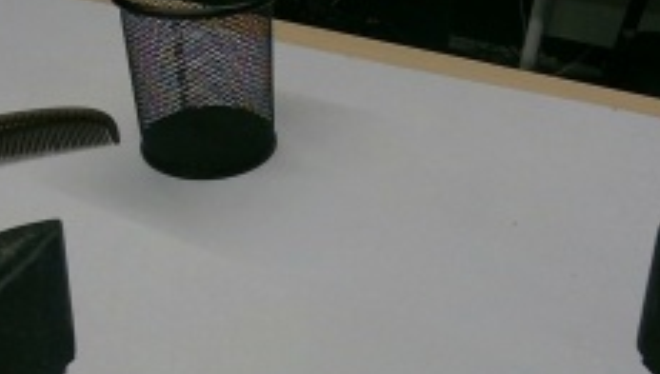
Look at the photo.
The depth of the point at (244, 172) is 0.358 m.
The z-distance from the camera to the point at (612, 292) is 0.287 m.
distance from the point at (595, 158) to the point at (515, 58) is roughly 1.811 m
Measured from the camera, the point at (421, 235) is 0.316 m away.
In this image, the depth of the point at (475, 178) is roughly 0.361 m.
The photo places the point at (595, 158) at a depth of 0.385 m.
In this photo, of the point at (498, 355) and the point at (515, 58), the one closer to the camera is the point at (498, 355).
